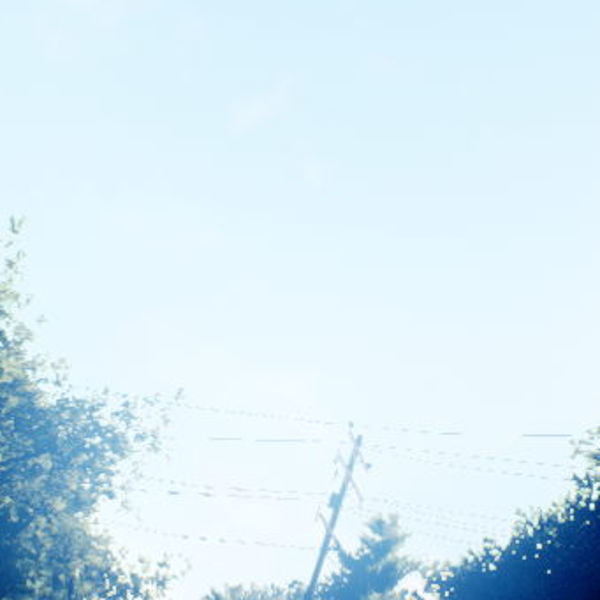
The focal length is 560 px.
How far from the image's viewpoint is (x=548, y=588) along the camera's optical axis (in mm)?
29767

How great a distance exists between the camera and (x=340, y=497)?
46.5ft

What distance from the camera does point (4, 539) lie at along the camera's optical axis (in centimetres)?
6542

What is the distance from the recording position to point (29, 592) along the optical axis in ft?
216

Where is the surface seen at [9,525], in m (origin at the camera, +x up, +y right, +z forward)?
(-27.28, -34.95, 62.96)

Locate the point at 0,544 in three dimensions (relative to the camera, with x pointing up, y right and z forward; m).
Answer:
(-29.22, -35.57, 61.78)

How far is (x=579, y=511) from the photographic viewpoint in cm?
2436

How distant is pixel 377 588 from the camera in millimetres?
40110

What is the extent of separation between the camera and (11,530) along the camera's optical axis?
6274 cm

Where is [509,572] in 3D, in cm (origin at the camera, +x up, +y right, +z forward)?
(-1603, 1220, 3094)

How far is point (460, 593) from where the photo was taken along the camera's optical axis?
97.6 feet

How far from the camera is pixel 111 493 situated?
41.8 meters
